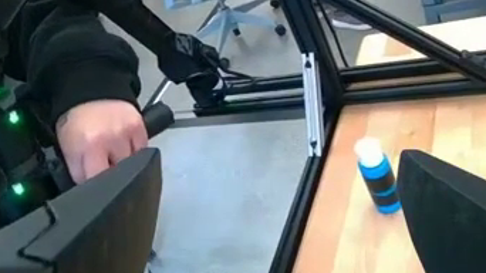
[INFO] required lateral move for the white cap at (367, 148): Right.
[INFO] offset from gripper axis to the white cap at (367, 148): 12.8 cm right, 18.4 cm down.
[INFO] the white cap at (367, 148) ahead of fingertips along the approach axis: 35.9 cm.
